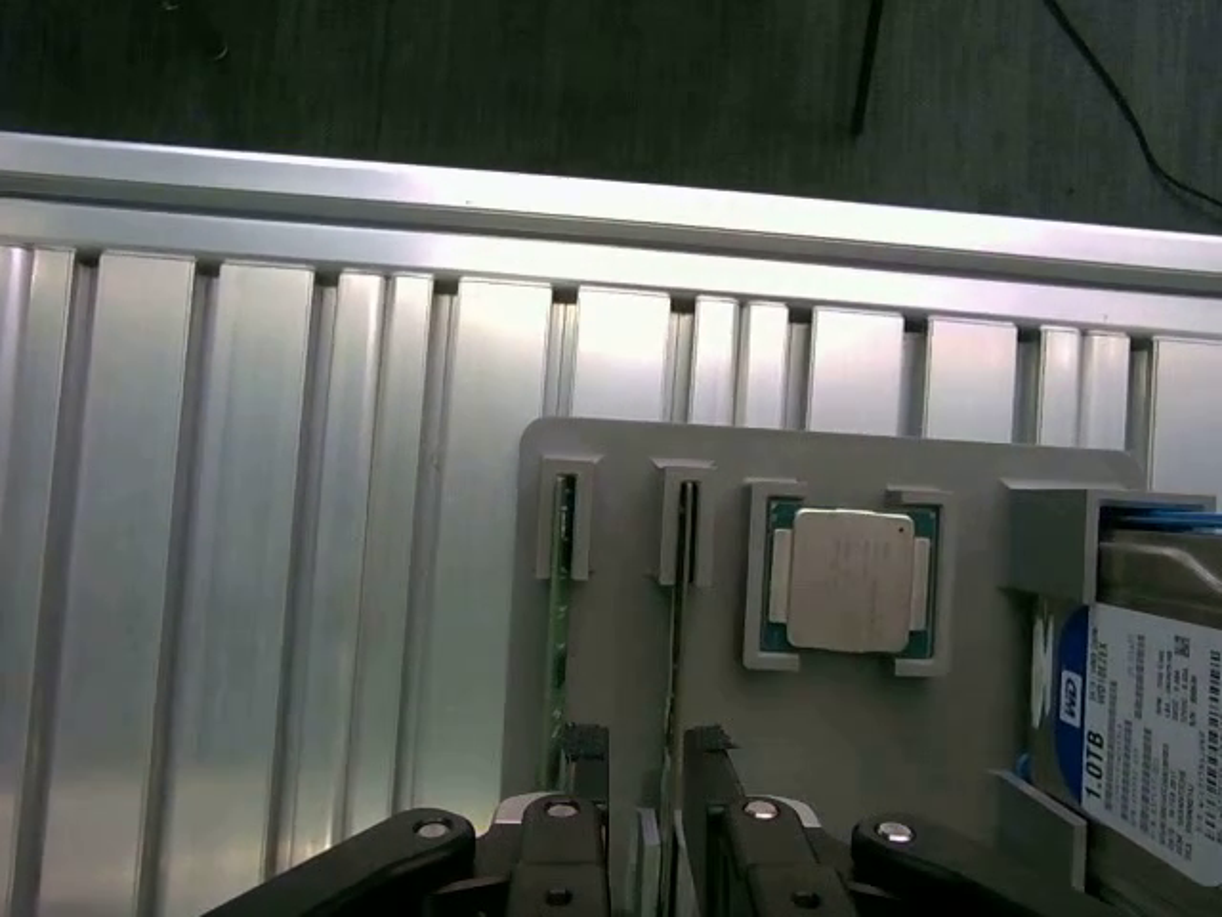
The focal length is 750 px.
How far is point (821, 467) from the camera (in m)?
0.245
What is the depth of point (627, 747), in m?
0.238
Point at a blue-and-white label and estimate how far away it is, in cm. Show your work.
Location: (1138, 677)
Edges: (1137, 612), (1137, 843)
Span in pixels = 843 − 612 = 231 px
Physical span ≈ 5.9 cm
Depth = focal length × physical span ÷ span in pixels = 750 × 5.9 ÷ 231 = 19.2 cm
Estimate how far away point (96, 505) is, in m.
0.242
